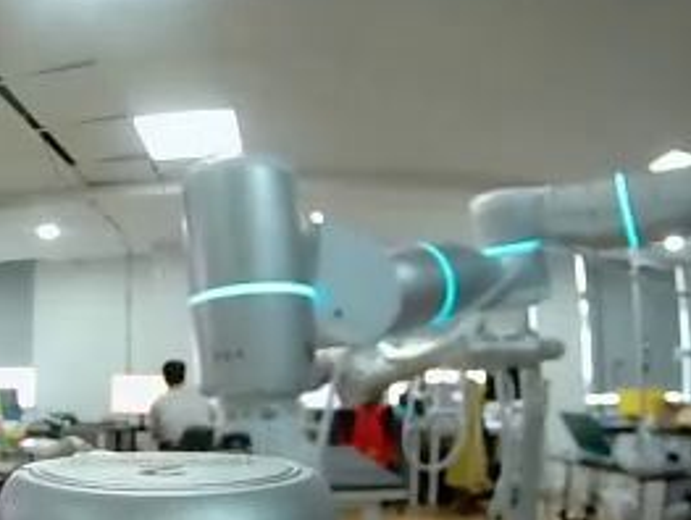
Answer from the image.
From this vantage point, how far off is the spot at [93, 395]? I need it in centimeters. 459.6cm
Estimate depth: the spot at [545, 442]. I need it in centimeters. 224.3cm
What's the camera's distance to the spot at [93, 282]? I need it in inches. 191.4in
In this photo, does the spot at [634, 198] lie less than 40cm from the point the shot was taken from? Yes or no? No
